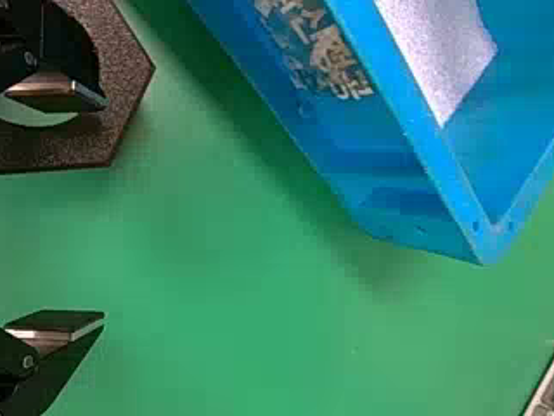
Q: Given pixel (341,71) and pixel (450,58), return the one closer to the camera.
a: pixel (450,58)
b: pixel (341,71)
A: b
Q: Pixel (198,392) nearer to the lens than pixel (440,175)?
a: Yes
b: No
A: b
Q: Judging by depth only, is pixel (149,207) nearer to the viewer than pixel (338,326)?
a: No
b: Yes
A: b
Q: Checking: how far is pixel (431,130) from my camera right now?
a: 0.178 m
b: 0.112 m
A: a
